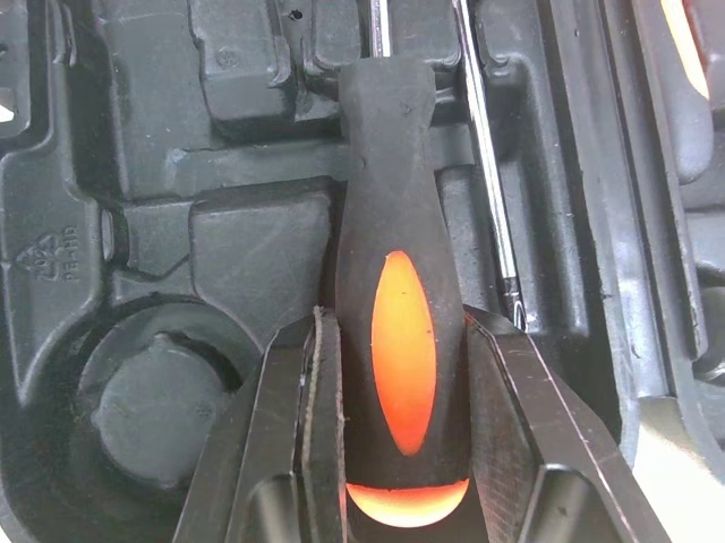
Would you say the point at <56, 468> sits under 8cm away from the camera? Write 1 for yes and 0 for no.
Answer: 0
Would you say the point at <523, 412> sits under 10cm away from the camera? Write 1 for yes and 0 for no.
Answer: 1
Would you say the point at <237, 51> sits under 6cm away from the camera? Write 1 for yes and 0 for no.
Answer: 0
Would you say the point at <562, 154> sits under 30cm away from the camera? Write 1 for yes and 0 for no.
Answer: 1
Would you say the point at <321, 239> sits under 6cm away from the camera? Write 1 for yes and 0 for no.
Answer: 0
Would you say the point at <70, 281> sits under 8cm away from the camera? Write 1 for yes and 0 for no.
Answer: 0
